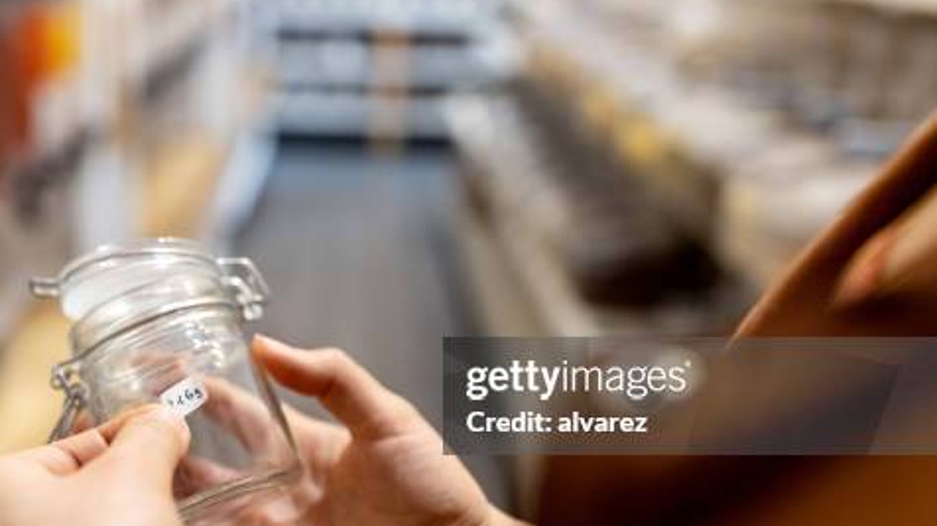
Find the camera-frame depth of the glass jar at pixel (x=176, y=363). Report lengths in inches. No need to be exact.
24 inches.
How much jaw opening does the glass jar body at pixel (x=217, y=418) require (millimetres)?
78 millimetres.
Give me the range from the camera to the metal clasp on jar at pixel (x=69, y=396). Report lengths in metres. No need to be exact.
0.59 metres.
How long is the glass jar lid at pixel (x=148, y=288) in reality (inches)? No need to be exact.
3 inches.
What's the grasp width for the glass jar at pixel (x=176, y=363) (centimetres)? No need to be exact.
10 centimetres.
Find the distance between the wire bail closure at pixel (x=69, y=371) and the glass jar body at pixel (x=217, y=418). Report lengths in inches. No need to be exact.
2 inches.
